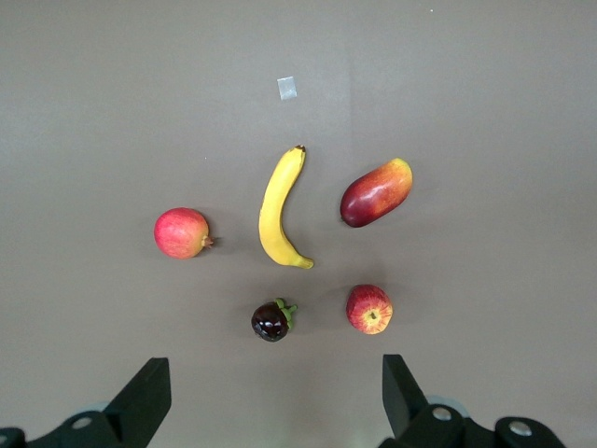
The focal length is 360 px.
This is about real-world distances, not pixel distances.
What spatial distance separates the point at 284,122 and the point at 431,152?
0.224 meters

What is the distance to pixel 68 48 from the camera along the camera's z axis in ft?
1.748

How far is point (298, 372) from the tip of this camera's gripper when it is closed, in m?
0.502

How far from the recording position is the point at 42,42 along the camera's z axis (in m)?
0.533

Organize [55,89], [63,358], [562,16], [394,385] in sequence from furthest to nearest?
[63,358]
[55,89]
[562,16]
[394,385]

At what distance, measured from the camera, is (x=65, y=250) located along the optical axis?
1.970ft

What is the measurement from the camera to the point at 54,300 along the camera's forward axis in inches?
24.45

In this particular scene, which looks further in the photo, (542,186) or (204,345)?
(204,345)

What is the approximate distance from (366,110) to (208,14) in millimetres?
266

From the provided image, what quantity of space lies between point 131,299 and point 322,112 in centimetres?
44.1

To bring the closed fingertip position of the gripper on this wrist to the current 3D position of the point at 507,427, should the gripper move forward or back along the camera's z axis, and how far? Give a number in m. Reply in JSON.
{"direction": "back", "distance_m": 0.067}

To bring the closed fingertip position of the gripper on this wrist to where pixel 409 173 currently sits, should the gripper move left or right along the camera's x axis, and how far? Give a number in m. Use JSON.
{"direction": "right", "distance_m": 0.165}

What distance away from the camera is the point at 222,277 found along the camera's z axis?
598 millimetres

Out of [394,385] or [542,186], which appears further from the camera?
[542,186]

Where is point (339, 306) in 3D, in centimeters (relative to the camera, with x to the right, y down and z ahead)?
(6.2, 13.0, 59.9)

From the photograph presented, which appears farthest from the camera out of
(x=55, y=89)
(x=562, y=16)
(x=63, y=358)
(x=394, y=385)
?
(x=63, y=358)

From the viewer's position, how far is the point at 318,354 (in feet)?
2.032

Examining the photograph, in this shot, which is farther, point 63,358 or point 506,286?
point 63,358

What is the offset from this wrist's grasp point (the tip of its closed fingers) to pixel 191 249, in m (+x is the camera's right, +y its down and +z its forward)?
(-0.150, -0.031, 0.363)

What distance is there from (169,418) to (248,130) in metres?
0.538

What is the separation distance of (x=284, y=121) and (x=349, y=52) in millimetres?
134

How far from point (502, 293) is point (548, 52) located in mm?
362

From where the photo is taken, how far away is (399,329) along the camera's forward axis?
60.3 cm

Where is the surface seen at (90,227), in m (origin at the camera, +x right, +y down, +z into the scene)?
(-0.347, -0.001, 0.590)

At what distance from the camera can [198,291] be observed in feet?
1.986

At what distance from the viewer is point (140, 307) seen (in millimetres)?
616

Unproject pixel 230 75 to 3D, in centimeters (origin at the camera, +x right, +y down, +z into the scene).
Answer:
(-10.4, -22.5, 53.1)
